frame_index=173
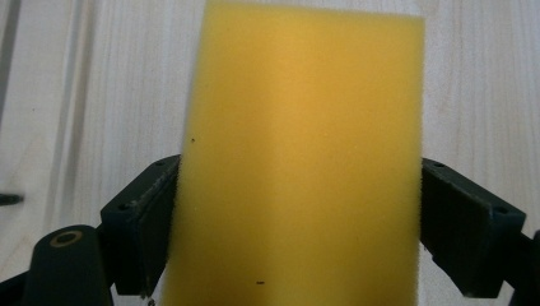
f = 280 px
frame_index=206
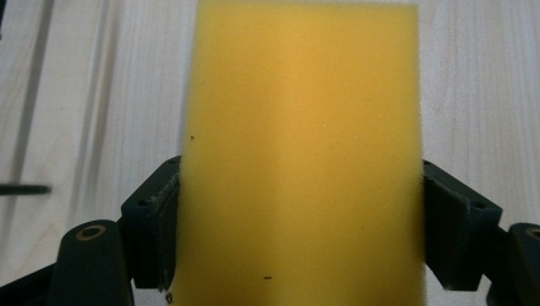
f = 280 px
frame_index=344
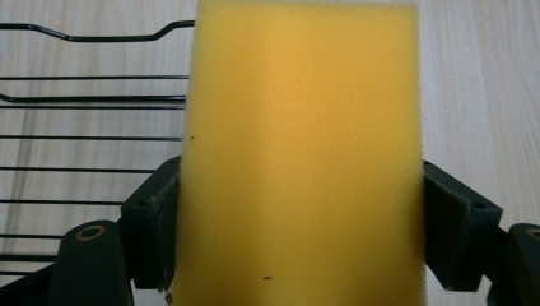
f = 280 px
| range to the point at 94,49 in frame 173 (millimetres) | 121 |
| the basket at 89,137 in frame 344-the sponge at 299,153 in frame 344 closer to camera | sponge |
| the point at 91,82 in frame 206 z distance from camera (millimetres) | 130 |
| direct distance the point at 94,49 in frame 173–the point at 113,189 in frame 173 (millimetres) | 63 |
